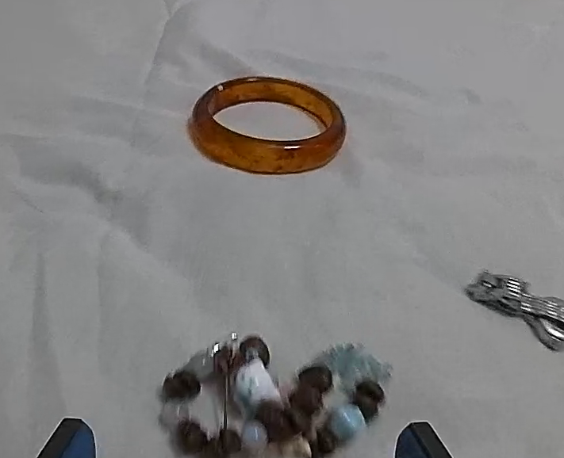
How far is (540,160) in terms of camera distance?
0.876ft

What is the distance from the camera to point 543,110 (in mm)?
321

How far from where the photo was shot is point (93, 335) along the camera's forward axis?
14.8cm

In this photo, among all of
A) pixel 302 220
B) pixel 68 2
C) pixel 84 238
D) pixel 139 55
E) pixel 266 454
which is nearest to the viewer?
pixel 266 454

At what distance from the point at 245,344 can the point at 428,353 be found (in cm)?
6.4

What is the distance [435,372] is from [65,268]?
0.136 metres

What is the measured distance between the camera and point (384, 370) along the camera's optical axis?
0.499 feet

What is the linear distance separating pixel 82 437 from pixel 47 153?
0.153m

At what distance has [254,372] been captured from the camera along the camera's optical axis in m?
0.137

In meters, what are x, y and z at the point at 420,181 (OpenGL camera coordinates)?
(0.066, 0.024, -0.228)

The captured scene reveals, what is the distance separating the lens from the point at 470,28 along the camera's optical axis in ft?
1.388

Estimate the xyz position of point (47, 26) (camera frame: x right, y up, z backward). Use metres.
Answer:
(-0.172, 0.160, -0.318)

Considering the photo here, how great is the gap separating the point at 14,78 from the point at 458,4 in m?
0.449

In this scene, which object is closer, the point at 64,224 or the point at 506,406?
the point at 506,406

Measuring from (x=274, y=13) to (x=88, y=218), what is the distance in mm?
253

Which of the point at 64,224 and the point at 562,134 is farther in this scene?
the point at 562,134

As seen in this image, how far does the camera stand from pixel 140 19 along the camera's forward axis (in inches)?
12.98

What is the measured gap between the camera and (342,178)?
22.0cm

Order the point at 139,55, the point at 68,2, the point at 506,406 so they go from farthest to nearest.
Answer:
the point at 68,2 > the point at 139,55 > the point at 506,406

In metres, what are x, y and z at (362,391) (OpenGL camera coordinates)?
(0.025, -0.049, -0.142)

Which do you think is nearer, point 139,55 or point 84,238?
point 84,238

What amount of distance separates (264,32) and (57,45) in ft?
0.470

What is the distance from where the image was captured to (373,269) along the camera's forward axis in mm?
184
